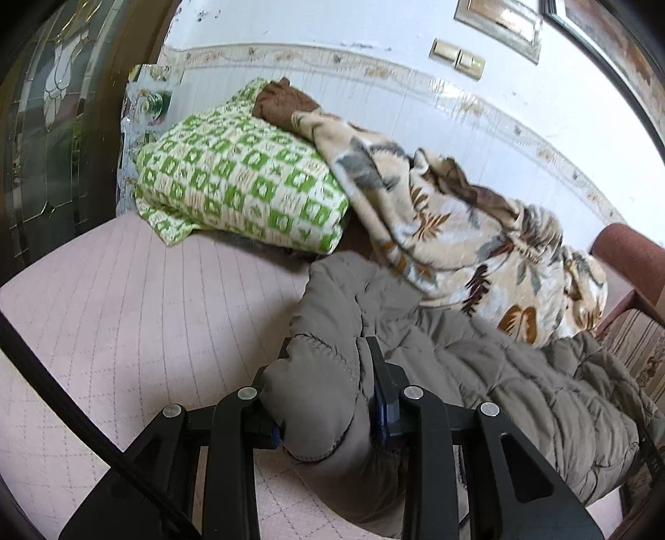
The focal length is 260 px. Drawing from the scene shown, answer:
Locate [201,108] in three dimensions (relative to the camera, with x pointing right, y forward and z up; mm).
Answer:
(-456, 669, 596)

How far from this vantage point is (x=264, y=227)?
421mm

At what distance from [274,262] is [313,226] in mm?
155

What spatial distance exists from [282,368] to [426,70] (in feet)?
2.745

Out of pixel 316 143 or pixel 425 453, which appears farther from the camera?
pixel 316 143

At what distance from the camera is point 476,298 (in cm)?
46.6

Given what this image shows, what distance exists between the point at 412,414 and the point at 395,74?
815 millimetres

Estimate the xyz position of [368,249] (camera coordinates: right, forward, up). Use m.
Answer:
(0.072, 0.495, 0.054)

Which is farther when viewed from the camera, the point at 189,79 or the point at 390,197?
the point at 189,79

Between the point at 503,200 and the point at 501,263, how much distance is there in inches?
7.42

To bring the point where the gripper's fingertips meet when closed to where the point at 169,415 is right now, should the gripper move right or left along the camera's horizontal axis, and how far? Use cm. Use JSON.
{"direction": "left", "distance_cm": 4.8}

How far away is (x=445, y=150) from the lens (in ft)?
2.056

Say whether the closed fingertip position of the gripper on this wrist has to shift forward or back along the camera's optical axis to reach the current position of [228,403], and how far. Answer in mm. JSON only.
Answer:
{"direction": "back", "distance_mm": 62}

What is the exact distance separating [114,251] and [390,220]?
0.529 metres

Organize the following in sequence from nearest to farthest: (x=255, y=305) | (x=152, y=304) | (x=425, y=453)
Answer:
(x=425, y=453) → (x=152, y=304) → (x=255, y=305)

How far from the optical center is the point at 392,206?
1.386 feet

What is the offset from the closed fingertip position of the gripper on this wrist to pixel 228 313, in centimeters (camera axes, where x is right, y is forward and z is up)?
(-15.3, 22.7, -1.9)

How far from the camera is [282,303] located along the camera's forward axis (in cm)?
42.8

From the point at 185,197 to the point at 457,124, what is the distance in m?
0.736

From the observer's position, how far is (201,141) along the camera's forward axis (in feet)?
1.377

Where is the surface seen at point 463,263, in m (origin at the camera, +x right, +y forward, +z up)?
(0.261, 0.459, 0.028)

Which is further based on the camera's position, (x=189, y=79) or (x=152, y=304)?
(x=189, y=79)

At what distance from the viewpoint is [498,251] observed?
466 millimetres

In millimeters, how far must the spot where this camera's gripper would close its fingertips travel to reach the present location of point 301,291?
353

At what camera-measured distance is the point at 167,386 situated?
224 mm

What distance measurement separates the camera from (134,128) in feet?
1.711

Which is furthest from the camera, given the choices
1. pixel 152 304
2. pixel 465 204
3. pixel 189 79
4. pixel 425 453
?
pixel 189 79
